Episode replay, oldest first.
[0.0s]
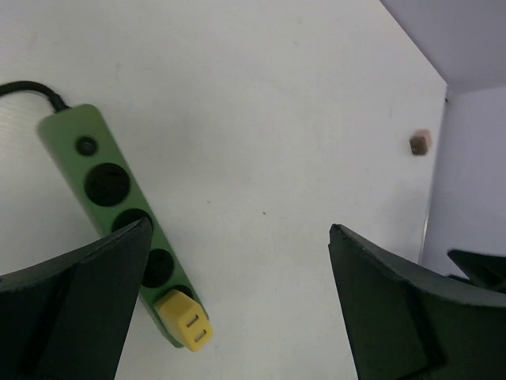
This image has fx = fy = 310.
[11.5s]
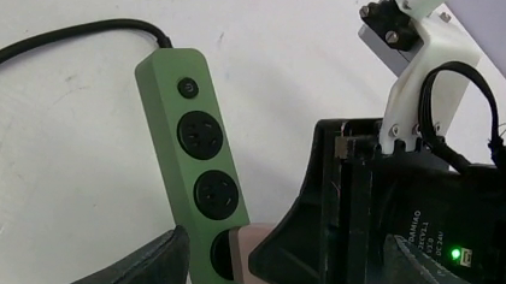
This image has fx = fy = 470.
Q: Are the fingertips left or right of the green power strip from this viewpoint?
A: right
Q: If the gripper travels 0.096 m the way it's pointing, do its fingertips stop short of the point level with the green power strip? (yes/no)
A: yes
